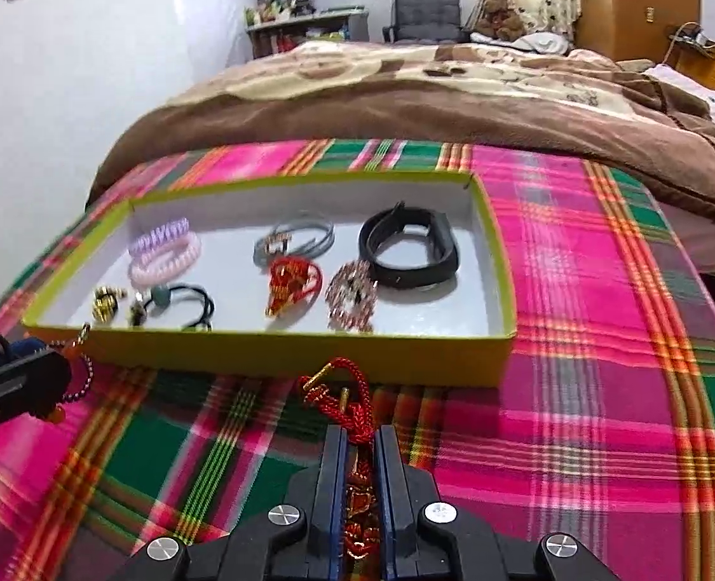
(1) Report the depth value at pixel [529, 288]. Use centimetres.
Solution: about 20.5 cm
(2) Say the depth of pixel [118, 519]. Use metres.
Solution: about 0.123 m
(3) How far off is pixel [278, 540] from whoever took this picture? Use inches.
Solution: about 2.6 in
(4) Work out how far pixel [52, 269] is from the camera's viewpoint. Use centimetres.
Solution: about 28.9 cm
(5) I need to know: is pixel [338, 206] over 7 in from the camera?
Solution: yes
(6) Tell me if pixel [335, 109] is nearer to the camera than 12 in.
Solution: no
